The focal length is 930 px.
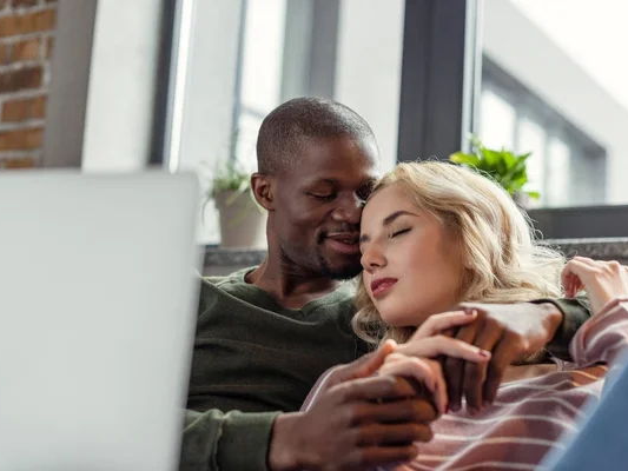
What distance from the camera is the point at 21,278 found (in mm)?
761

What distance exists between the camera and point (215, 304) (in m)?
1.55

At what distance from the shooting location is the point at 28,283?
29.8 inches

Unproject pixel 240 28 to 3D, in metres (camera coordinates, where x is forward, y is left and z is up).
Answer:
(2.95, 0.23, 0.66)

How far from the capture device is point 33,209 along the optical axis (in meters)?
0.77

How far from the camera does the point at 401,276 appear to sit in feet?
4.29

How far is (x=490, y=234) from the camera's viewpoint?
4.42ft

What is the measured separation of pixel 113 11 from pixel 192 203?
2.05 meters

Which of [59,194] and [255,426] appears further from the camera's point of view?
[255,426]

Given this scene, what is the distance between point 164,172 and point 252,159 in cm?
188

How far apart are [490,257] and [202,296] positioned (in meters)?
0.53

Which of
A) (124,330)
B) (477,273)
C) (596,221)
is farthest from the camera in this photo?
(596,221)

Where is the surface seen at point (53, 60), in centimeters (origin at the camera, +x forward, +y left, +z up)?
(261, 73, 49)

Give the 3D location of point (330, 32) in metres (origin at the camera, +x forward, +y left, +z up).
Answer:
(2.91, -0.05, 0.64)

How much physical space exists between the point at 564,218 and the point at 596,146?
24cm

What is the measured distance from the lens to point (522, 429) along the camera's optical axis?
1.07 meters

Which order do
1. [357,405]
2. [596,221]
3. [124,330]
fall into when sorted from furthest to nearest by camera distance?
[596,221], [357,405], [124,330]

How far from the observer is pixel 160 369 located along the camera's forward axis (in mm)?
697

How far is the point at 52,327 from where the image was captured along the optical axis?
737 millimetres

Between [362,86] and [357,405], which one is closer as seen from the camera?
[357,405]

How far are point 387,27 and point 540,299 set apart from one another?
5.35 ft

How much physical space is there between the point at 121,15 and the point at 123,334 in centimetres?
210
